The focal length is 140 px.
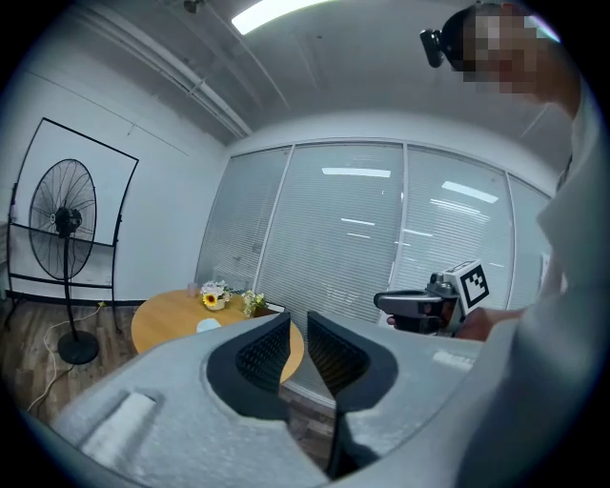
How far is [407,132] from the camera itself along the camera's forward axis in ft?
3.301

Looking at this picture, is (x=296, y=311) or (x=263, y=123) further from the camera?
(x=263, y=123)

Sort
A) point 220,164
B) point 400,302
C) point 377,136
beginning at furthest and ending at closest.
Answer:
point 220,164 → point 377,136 → point 400,302

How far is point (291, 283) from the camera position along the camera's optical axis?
1.226 metres

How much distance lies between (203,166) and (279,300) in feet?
7.237

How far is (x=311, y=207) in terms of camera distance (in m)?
1.269

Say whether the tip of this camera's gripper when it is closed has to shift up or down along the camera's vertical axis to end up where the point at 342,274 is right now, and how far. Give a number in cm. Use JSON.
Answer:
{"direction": "down", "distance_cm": 19.7}

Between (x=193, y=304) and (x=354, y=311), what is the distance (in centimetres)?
116.0

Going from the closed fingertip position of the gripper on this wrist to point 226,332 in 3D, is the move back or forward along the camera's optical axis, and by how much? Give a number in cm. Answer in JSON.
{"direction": "back", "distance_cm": 3.7}

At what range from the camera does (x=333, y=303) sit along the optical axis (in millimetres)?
1065

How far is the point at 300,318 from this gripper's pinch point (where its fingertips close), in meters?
1.192

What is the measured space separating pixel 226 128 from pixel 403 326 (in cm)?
312.7

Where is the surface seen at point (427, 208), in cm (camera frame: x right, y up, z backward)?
(94.9, 26.5, -89.5)

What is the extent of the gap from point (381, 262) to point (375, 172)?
756mm

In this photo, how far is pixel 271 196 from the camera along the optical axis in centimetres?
147.3

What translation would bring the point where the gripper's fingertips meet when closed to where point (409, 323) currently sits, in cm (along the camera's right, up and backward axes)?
(17.6, -8.9, -9.0)

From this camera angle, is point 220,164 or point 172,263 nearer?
point 172,263

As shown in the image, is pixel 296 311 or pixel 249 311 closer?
pixel 249 311

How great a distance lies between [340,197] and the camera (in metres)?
1.178

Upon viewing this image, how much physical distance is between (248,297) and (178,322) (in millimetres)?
449

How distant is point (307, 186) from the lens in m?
1.319

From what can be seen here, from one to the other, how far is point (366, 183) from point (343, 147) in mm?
481

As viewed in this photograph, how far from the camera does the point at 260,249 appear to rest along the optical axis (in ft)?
4.623

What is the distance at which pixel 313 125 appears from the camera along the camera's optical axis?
1.428 m

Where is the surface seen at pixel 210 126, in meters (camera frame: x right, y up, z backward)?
(-1.494, 1.855, -1.673)

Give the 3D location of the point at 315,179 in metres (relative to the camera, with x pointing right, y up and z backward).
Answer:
(0.103, 0.599, -1.300)

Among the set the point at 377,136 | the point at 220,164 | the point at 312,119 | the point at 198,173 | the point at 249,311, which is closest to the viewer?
the point at 249,311
